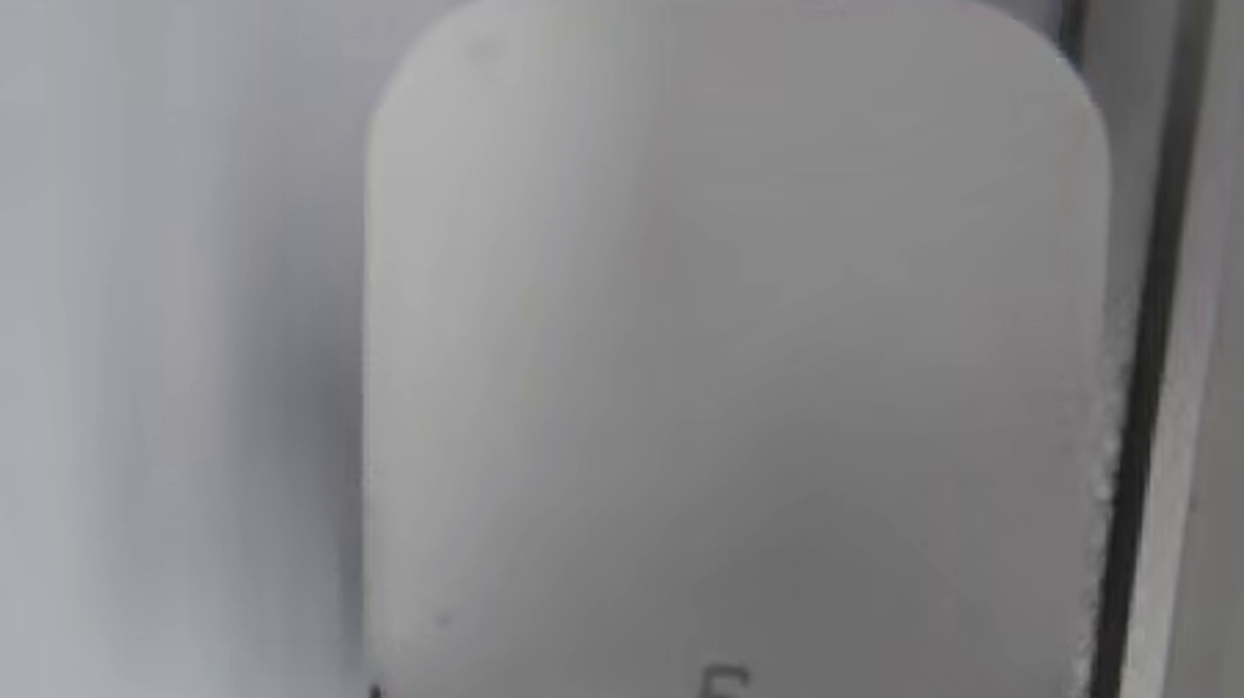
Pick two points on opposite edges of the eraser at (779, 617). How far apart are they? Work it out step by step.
Real size ≈ 6.3 cm
Opposite edges: (368, 617), (1082, 617)
Size in the image = 1082 - 368 = 714 px
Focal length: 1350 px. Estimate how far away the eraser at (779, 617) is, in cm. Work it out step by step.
Depth = focal length * real size / size in the image = 1350 * 6.3 / 714 = 11.9 cm
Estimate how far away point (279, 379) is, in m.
0.145
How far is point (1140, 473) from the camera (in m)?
0.140
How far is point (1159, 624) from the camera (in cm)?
14.8
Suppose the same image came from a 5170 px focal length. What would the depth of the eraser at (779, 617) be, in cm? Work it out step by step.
Depth = focal length * real size / size in the image = 5170 * 6.3 / 714 = 45.6 cm
